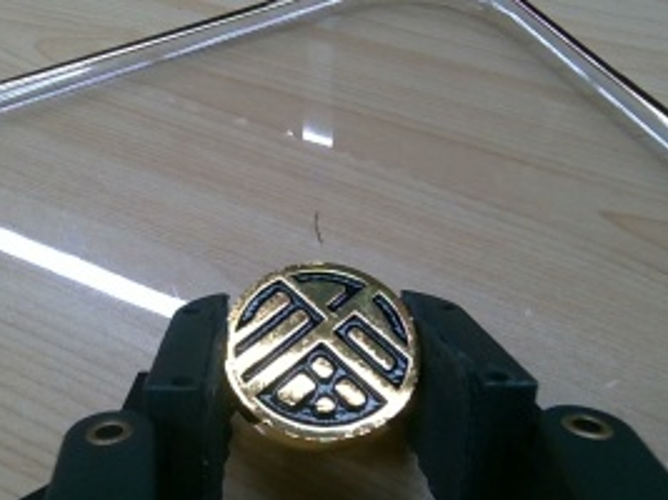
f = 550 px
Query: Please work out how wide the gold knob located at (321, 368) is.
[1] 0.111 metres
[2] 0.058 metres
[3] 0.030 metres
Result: 3
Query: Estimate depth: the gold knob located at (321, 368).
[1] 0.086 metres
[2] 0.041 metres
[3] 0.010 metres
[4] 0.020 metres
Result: 1
